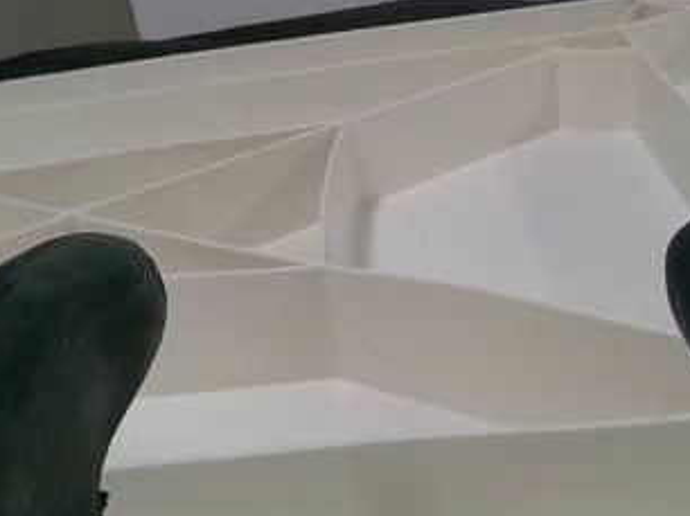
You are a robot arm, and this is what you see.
### The spot at x=21, y=417 or the spot at x=571, y=89: which one is nearer the camera?
the spot at x=21, y=417

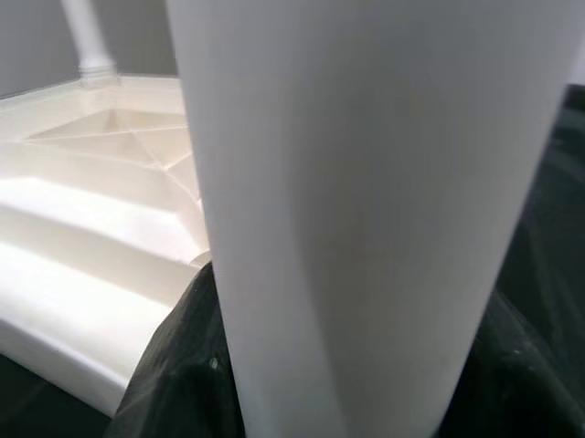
### The spot at x=295, y=338 or the spot at x=70, y=342: which one is nearer the camera?
the spot at x=295, y=338

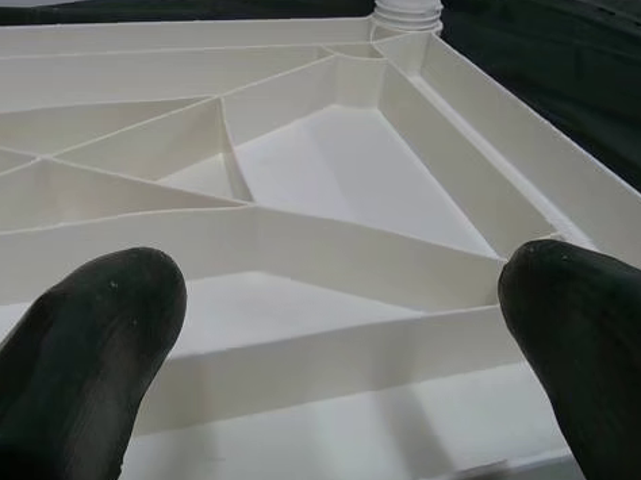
### The spot at x=626, y=122 or the spot at x=524, y=330: which one is nearer the camera?
the spot at x=524, y=330

